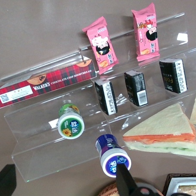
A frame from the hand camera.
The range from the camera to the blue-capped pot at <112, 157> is 12.1 in.
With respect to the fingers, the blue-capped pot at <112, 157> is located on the right.
